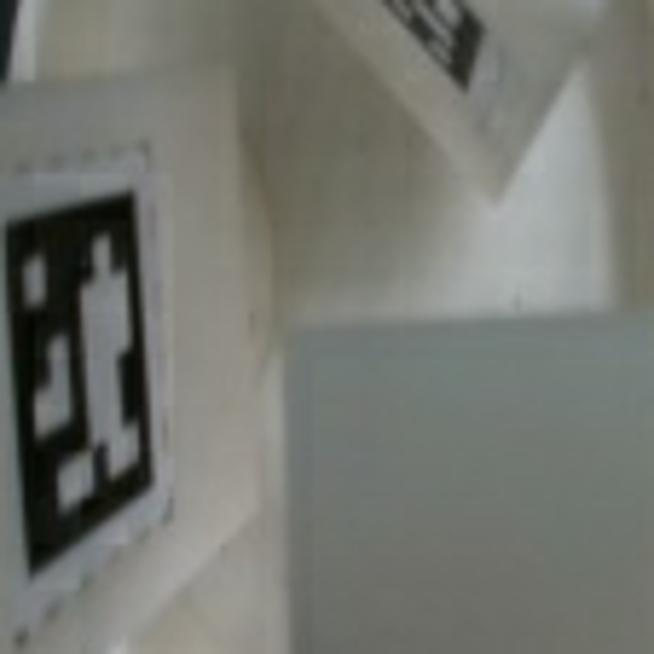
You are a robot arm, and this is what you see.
Prompt: How far away from the viewer does the surface at 234,66 sit? (Unit: cm) Roughly is fine.
Response: Approximately 16 centimeters.

Prompt: What's the depth to the surface at 263,639? (Unit: cm) Roughly is fine.
Response: Approximately 16 centimeters.

Prompt: I'd like to know which is nearer the camera: the surface at 512,193 or the surface at 581,367.
Response: The surface at 581,367.

Prompt: distance from the surface at 234,66 to the surface at 622,20? (Unit: cm) Roughly is fine.
Response: Approximately 7 centimeters.

Prompt: Is the surface at 147,147 at less than 30 centimeters from the camera? (yes/no)
Response: Yes.

Prompt: Camera distance of the surface at 211,245? (Unit: cm) Roughly is fine.
Response: Approximately 15 centimeters.

Prompt: How far into the scene is the surface at 622,20, counting from the camera? (Unit: cm) Roughly is fine.
Response: Approximately 14 centimeters.

Prompt: Measure the straight-line distance from the surface at 211,245 to the surface at 581,367. (Unit: cm) Roughly is fine.
Response: Approximately 8 centimeters.

